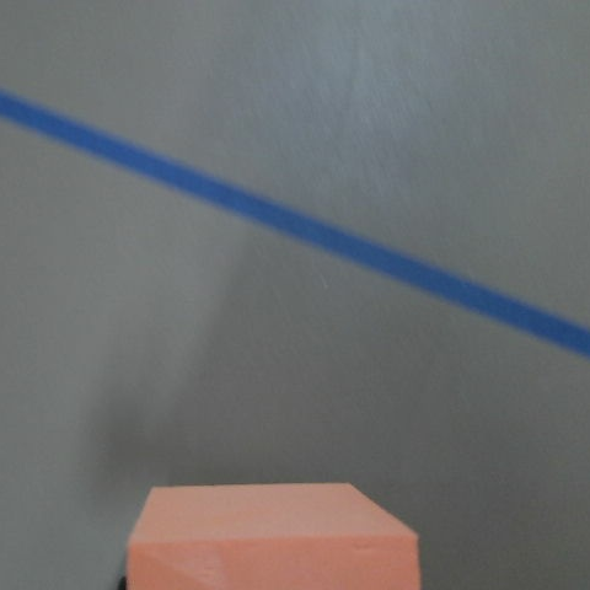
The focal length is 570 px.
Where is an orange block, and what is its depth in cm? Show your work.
Pixel: (289, 535)
Opposite edges: (130, 537), (416, 537)
Size in pixels = 416 − 130 = 286 px
Physical size ≈ 6.3 cm
Depth = focal length × physical size ÷ size in pixels = 570 × 6.3 ÷ 286 = 12.6 cm
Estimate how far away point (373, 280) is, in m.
0.214
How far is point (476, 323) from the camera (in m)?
0.211
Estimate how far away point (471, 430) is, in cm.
20.4
